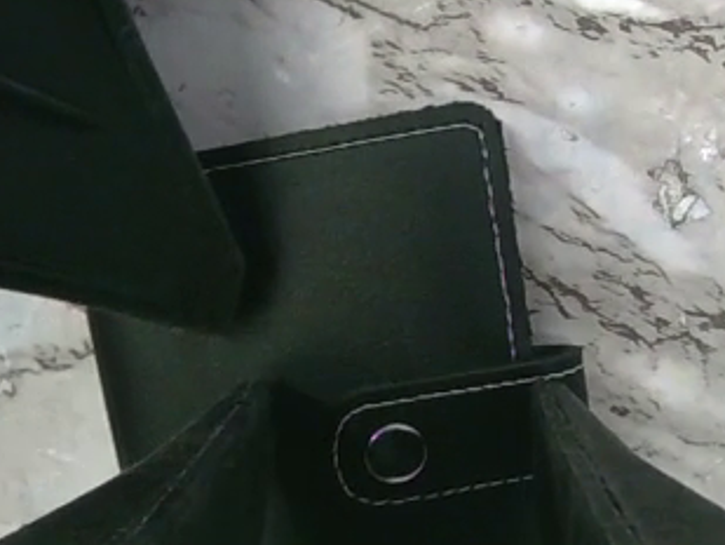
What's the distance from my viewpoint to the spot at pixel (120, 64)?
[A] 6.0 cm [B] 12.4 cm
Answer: B
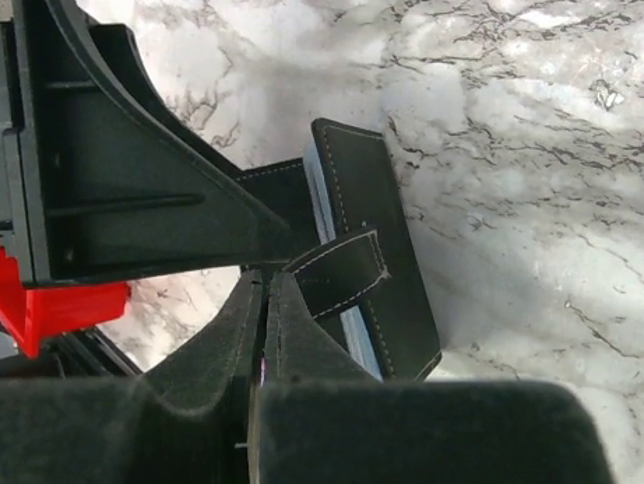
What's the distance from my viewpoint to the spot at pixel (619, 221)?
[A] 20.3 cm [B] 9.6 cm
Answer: A
